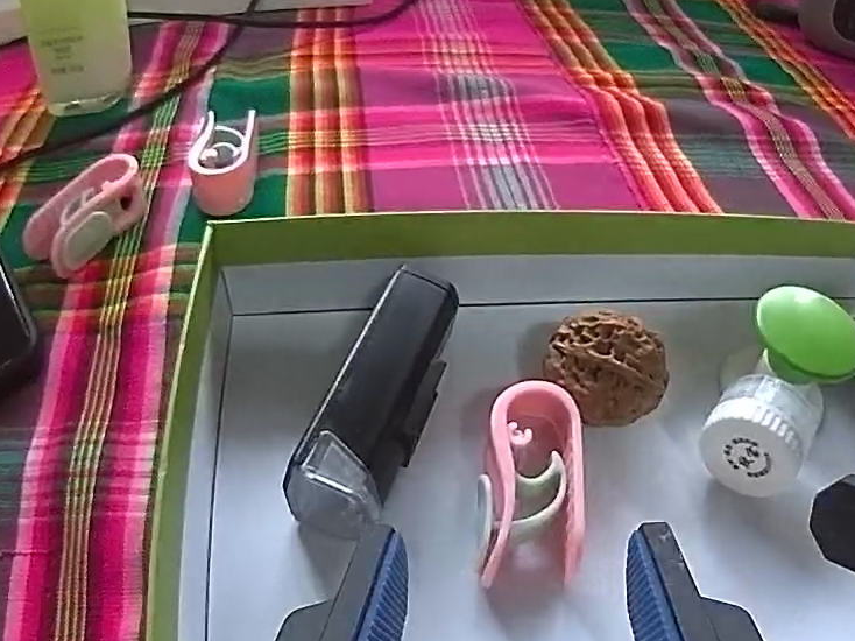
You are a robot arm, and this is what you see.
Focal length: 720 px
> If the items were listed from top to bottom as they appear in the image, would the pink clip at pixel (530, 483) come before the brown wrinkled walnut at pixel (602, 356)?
no
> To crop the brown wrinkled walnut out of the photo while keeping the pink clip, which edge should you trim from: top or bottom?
top
